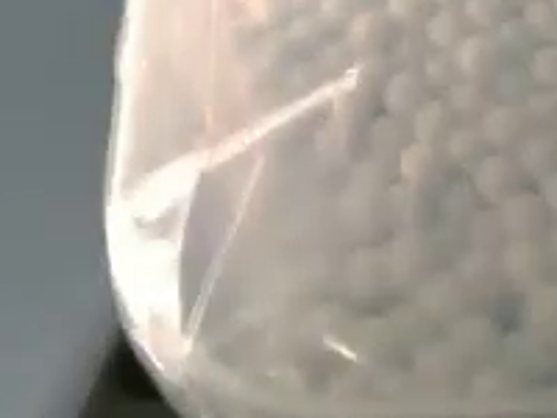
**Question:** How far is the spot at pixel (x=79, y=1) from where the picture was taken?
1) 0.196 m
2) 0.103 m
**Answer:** 1

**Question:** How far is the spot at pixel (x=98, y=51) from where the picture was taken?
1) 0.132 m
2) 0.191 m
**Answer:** 2

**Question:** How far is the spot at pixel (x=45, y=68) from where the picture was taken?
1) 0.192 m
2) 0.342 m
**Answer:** 1

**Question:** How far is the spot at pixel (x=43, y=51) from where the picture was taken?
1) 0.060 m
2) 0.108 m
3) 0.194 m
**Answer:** 3

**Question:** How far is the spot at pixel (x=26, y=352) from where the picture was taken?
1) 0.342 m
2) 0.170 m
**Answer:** 2

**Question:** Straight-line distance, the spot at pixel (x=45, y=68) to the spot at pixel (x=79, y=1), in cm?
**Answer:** 1.7 cm

